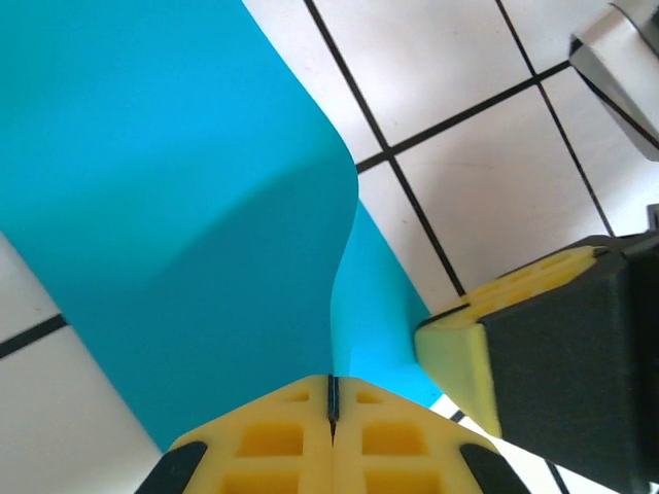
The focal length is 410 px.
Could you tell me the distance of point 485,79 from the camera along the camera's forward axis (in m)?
0.184

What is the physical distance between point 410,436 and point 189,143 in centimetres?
10.5

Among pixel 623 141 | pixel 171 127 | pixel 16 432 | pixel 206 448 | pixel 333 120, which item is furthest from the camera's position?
pixel 623 141

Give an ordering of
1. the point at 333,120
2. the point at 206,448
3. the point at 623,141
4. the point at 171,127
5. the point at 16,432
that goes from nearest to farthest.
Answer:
1. the point at 206,448
2. the point at 16,432
3. the point at 171,127
4. the point at 333,120
5. the point at 623,141

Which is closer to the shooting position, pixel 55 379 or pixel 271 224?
pixel 55 379

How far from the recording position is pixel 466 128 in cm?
17.6

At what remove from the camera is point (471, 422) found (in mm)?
155

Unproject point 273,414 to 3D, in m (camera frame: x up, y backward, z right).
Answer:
(-0.029, -0.072, -0.010)

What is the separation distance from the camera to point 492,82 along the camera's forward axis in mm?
186

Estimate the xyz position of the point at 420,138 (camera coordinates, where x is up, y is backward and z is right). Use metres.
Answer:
(0.045, -0.165, 0.038)

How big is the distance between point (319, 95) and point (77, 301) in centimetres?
10.4

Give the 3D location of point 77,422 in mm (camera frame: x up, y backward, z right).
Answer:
(-46, -107, -66)

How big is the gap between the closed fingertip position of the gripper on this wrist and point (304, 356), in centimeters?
4.1

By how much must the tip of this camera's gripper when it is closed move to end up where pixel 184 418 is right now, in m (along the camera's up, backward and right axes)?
(-0.015, -0.023, -0.043)

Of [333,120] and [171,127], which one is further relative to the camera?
[333,120]

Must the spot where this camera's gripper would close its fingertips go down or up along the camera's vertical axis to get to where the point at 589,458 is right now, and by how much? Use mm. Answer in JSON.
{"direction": "down", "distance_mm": 20}

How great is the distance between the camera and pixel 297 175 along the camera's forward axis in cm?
14.1

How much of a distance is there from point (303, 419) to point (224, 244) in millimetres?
71

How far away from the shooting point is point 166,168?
0.124 meters

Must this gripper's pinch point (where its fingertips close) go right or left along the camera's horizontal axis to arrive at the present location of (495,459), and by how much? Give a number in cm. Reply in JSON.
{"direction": "right", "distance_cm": 2.3}

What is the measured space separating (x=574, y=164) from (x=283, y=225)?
15.6 centimetres

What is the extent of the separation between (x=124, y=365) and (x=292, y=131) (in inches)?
3.59

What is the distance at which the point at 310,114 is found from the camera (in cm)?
14.6

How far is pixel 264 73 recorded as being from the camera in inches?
5.55

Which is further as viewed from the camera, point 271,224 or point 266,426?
point 271,224

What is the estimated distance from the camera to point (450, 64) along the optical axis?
17.7cm

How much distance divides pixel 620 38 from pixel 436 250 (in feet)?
0.283
